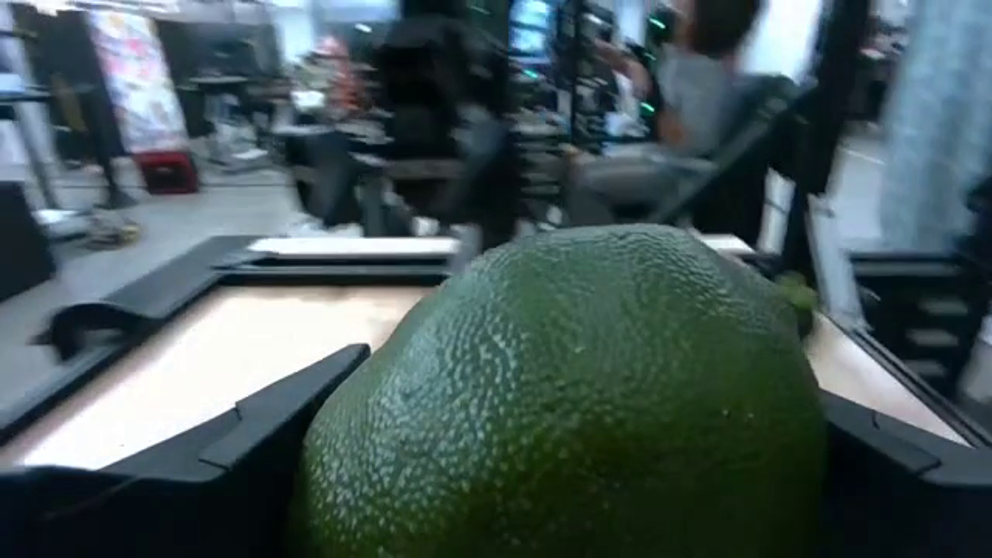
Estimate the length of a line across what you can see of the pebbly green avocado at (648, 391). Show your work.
Real span ≈ 6.7 cm
Endpoints: (335, 391), (819, 391)
Span in pixels = 819 − 335 = 484 px
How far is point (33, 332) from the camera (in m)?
2.27
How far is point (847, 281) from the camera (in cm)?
52.9
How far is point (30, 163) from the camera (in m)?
3.29
